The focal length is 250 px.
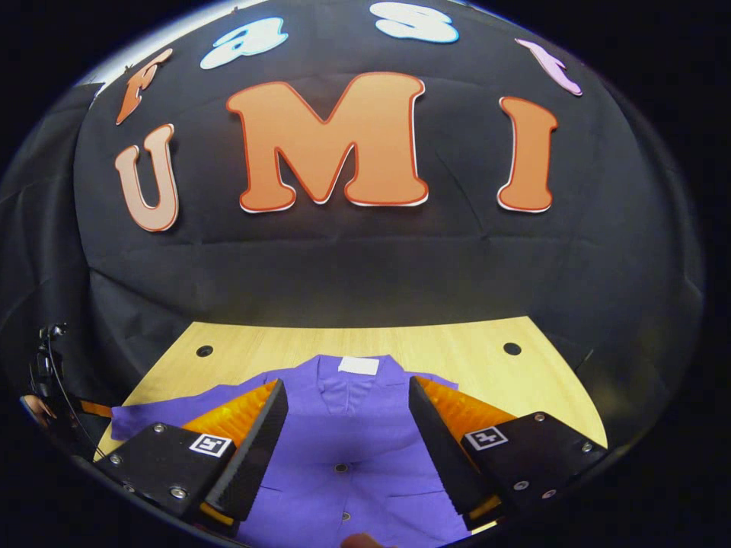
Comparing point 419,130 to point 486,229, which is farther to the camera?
point 486,229

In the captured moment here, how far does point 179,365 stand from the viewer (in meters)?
0.460

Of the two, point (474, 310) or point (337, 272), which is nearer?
point (337, 272)

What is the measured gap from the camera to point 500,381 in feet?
1.446

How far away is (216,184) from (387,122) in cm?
35.2

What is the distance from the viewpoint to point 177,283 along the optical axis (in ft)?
1.779

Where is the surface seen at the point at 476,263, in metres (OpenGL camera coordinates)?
(0.256, 0.028, -0.525)

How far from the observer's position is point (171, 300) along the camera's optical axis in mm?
574

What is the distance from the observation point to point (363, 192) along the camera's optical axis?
0.419 meters

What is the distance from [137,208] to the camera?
40.8 cm

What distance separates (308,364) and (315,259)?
0.874ft

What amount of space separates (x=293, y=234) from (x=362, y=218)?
14.3 cm

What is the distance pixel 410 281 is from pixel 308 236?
0.827ft

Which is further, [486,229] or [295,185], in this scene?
[486,229]

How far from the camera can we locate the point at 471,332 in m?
0.630

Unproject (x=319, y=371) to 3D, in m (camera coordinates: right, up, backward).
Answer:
(-0.098, -0.242, -0.496)

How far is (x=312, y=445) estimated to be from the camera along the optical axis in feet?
0.986

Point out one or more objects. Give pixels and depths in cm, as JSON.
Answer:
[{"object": "shirt", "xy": [345, 449], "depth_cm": 29.7}, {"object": "outstretched sleeve", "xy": [170, 411], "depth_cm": 30.8}]
